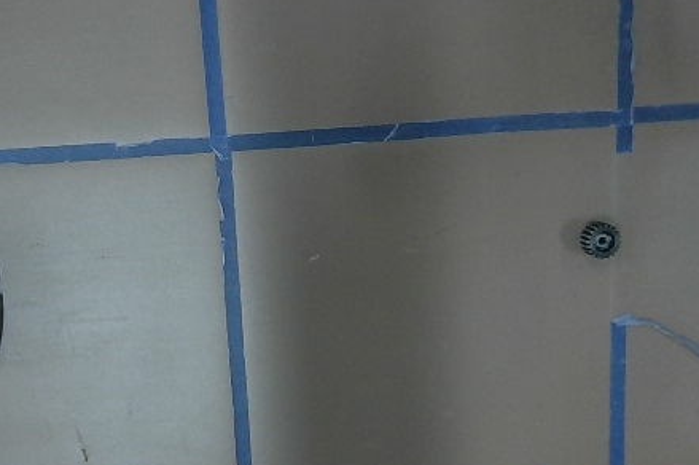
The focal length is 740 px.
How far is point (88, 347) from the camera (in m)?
0.467
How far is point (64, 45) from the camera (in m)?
0.436
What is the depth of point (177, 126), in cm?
44.4
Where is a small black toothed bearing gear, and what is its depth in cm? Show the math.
Position in the image: (601, 238)
Opposite edges: (580, 240), (620, 240)
Size in pixels = 620 - 580 = 40 px
Actual size ~ 2.3 cm
Distance = focal length * actual size / size in pixels = 740 * 2.3 / 40 = 42.5 cm
